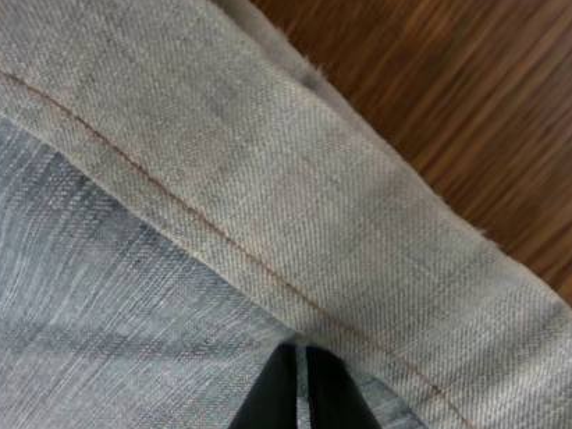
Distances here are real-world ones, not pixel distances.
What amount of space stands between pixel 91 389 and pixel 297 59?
0.284ft

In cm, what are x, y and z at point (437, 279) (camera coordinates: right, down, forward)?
(2.8, 1.2, 8.2)

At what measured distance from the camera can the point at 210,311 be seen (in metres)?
0.091

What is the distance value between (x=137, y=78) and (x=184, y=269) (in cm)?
3.6

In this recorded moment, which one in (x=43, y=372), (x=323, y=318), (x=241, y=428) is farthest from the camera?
(x=43, y=372)

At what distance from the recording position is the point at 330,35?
76 mm

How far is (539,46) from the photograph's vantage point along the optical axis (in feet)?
0.228

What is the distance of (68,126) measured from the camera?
0.276ft

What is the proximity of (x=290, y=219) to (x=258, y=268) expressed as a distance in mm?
12

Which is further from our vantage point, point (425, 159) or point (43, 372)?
point (43, 372)

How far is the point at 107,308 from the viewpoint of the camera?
9.6 cm

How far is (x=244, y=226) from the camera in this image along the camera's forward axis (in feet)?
0.278

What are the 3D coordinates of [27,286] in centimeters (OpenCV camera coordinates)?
(-5.5, 1.5, 9.9)

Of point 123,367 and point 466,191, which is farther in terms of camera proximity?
point 123,367

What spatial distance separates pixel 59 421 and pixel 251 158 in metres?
0.084

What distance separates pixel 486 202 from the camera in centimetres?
7.9

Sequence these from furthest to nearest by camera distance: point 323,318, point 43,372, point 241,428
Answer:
point 43,372, point 323,318, point 241,428

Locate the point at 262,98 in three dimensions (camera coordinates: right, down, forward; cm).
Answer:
(-0.4, -2.0, 7.7)

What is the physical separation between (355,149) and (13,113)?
63mm

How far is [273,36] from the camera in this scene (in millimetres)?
77

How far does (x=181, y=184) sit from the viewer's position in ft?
0.278

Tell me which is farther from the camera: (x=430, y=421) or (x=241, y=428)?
(x=430, y=421)

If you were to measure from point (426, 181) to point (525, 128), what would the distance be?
0.74 inches
